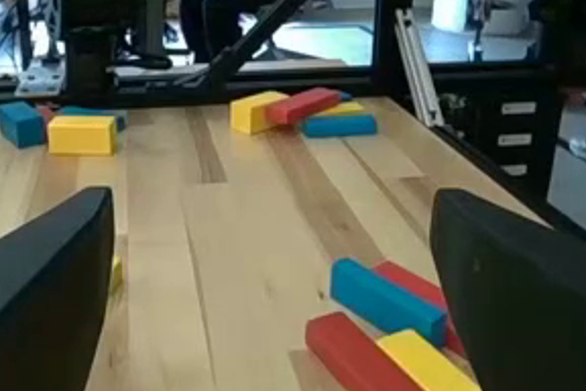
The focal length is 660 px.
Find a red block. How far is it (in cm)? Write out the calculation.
Location: (367, 373)
Edge pixels: (347, 390), (383, 354)
Size in pixels = √((383 - 347)² + (390 - 354)²) = 51 px
Real size ≈ 2.6 cm
Depth = focal length · real size / size in pixels = 660 · 2.6 / 51 = 33.6 cm
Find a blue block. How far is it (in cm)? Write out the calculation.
Location: (381, 302)
Edge pixels: (332, 275), (444, 338)
Size in pixels = √((444 - 332)² + (338 - 275)²) = 129 px
Real size ≈ 7.4 cm
Depth = focal length · real size / size in pixels = 660 · 7.4 / 129 = 37.9 cm
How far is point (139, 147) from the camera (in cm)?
64.0
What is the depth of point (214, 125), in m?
0.699
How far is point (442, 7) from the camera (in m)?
3.971
